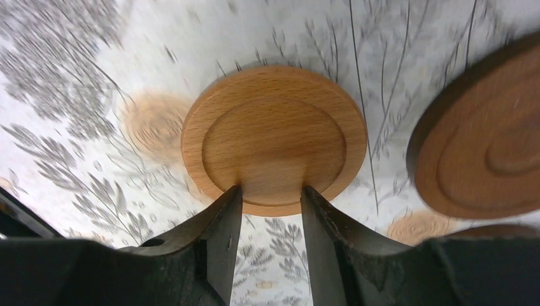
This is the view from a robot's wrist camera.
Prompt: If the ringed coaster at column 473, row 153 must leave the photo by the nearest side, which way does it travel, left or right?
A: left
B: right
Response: B

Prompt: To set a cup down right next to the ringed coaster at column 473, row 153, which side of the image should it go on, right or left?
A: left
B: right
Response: B

